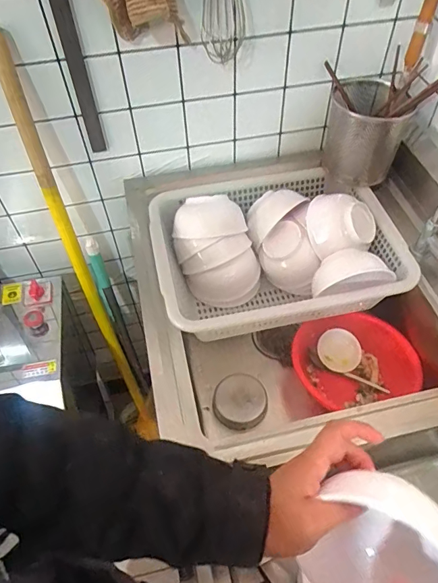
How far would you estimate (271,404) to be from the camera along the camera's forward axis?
2.823 ft

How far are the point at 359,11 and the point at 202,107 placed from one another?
0.33 m

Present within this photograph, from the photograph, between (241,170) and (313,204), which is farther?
(241,170)

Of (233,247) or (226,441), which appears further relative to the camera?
(233,247)

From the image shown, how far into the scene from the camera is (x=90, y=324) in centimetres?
133.5

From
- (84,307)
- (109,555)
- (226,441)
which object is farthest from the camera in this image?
(84,307)

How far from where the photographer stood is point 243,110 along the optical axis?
887 millimetres

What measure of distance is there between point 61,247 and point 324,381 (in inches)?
27.96

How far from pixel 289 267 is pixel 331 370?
217 millimetres

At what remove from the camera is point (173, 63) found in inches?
31.37

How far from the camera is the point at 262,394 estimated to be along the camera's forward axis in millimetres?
808

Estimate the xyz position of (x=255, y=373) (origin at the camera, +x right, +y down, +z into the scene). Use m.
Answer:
(0.073, 0.164, 0.875)

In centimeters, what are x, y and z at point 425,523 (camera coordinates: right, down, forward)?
(17.3, 19.4, 36.3)

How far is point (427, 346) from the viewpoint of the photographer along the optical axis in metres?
0.85

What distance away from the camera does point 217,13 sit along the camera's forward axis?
0.74m

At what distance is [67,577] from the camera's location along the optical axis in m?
0.37

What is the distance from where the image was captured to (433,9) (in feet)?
2.59

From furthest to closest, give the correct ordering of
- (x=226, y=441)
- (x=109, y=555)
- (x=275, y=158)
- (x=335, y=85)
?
(x=275, y=158) > (x=335, y=85) > (x=226, y=441) > (x=109, y=555)

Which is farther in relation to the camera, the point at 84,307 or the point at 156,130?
the point at 84,307

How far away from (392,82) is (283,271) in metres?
0.45

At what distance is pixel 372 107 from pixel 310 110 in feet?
0.47

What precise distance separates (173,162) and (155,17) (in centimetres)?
31.6

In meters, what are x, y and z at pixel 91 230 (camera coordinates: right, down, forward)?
(-0.309, -0.147, 1.060)
